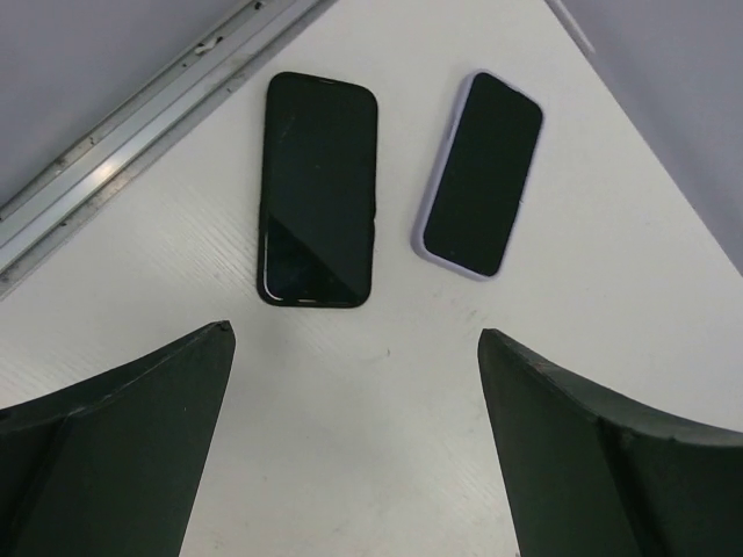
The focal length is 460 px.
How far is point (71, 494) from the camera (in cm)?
7.2
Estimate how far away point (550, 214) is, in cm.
37.2
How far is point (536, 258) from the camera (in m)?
0.37
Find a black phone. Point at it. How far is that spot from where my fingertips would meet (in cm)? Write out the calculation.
Where the fingertips would meet: pixel (353, 336), depth ≈ 14.9 cm
Black phone: pixel (318, 203), depth ≈ 29.5 cm
Ahead = object depth - fingertip depth = 29.5 - 14.9 = 14.6 cm
Right of the fingertips ≈ -2.7 cm
Down from the fingertips ≈ -6.9 cm
Straight-line distance = √(ahead² + right² + down²) = √(14.6² + (-2.7)² + (-6.9)²) = 16.4 cm
